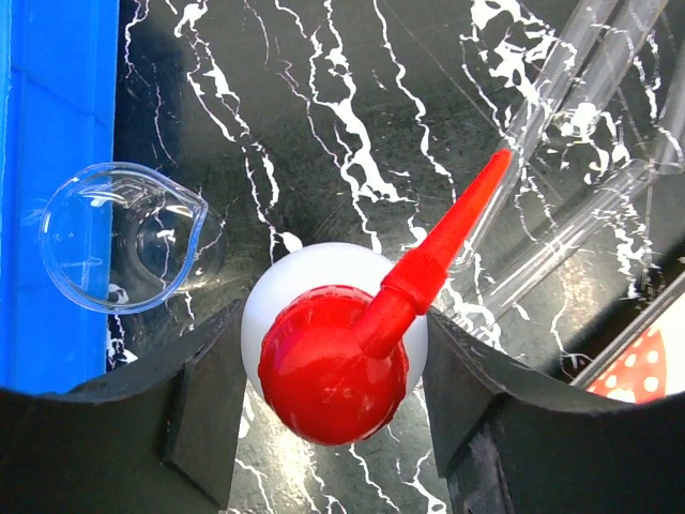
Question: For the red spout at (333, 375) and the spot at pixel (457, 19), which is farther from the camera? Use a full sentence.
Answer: Comparing the red spout at (333, 375) with the spot at pixel (457, 19), the object at greater depth is the spot at pixel (457, 19).

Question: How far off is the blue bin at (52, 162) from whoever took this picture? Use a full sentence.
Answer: From the viewpoint of this photo, the blue bin at (52, 162) is 0.159 metres away.

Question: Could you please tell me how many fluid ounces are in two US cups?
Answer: Two US cups contain 16 US fluid ounces.

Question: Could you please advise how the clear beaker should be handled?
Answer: Gently, keeping it upright

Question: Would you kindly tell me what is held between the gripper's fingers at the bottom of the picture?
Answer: A white bottle with a red nozzle cap

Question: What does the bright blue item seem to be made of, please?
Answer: Plastic

